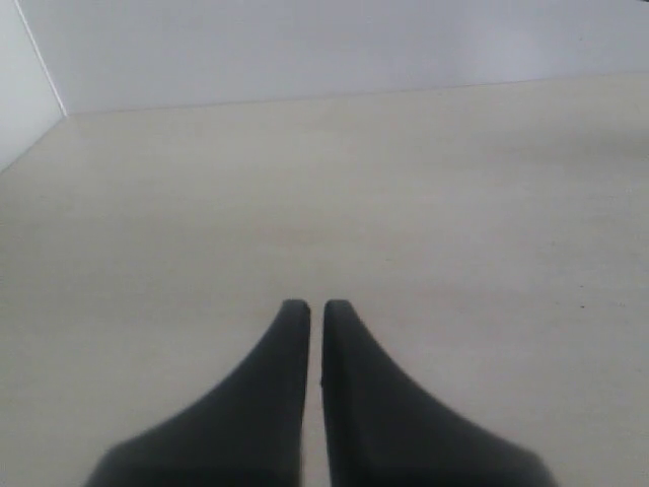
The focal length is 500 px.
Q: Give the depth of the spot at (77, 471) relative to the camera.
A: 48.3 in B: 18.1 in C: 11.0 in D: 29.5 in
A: C
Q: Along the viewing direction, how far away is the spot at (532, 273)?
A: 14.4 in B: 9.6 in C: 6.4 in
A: A
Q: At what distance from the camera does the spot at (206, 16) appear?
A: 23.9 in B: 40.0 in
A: A
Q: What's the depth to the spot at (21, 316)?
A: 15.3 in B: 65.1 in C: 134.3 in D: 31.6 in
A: A
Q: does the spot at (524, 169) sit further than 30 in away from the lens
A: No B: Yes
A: A
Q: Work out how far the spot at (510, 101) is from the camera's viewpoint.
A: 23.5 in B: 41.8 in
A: A
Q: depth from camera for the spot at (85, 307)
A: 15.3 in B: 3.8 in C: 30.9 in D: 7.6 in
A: A
